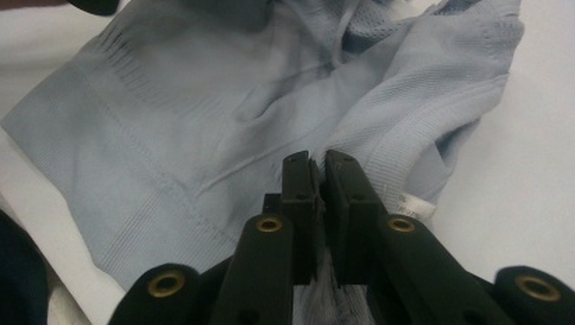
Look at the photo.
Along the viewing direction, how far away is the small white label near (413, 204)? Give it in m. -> 0.121 m
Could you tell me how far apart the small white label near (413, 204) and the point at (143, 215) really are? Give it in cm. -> 13.2 cm
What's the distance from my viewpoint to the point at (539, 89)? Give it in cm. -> 21.2 cm
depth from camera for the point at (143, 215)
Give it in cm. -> 15.8 cm
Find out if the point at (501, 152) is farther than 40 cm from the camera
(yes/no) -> no
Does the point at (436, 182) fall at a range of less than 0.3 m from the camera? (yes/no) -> yes
